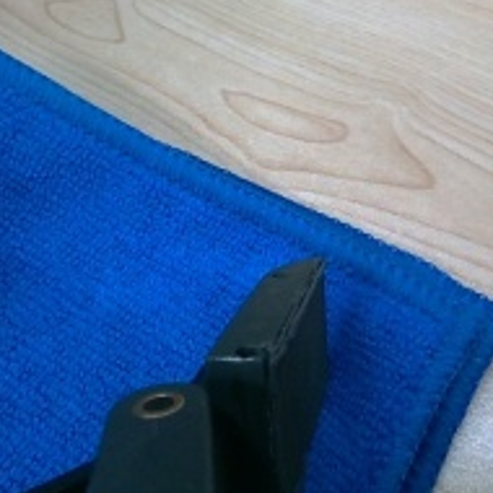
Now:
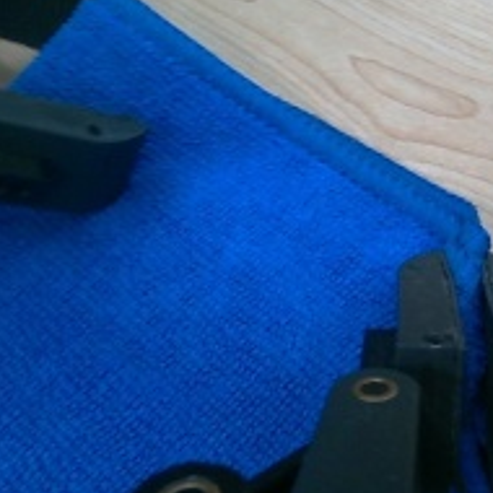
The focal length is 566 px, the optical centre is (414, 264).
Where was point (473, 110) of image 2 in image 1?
[344, 133]
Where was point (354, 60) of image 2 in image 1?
[225, 94]
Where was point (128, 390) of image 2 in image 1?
out of view
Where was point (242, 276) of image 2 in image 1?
[115, 322]
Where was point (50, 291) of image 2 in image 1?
out of view
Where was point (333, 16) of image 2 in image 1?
[203, 52]
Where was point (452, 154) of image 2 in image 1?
[325, 179]
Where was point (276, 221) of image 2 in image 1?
[148, 263]
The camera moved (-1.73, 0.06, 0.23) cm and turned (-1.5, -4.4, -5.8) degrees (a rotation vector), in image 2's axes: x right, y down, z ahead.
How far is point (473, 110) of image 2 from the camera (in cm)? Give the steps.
Same point in image 1: (344, 133)
Lens distortion: small
Without the rotation = (344, 133) rotated by (1.5, 4.4, 5.8) degrees = (402, 114)
Shift in x = 402 - 473 = -71 px
Pixels from centre = 402 - 414 = -12 px
Depth = (focal length * move right - pixels from centre * move ahead) / shift = (566 * (-1.73) - (-12) * 0.23) / (-71) = (-979.18 - (-2.76)) / (-71) = -976.42 / (-71) = 13.8 cm
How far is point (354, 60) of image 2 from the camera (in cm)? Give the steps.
Same point in image 1: (225, 94)
Lens distortion: small
Without the rotation = (225, 94) rotated by (1.5, 4.4, 5.8) degrees = (289, 66)
Shift in x = 289 - 354 = -65 px
Pixels from centre = 289 - 414 = -125 px
Depth = (focal length * move right - pixels from centre * move ahead) / shift = (566 * (-1.73) - (-125) * 0.23) / (-65) = (-979.18 - (-28.75)) / (-65) = -950.43 / (-65) = 14.6 cm
